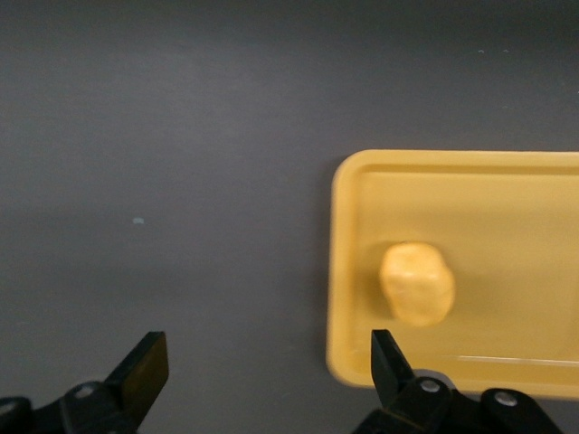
the spot at pixel (504, 14)–the tan-yellow potato at pixel (416, 286) distance: 27.7 cm
distance camera to the tan-yellow potato at pixel (416, 286): 34.2 cm
camera depth of the orange-yellow tray at pixel (506, 208): 36.8 cm
farther from viewpoint the spot at pixel (356, 58) vs the spot at pixel (188, 322): The spot at pixel (188, 322)
the spot at pixel (504, 14) vs the spot at pixel (420, 353) farther: The spot at pixel (420, 353)
straight-line distance the orange-yellow tray at pixel (506, 208) to the spot at pixel (80, 88): 47.8 cm
true distance the spot at pixel (15, 37) to the spot at pixel (545, 177): 58.2 cm
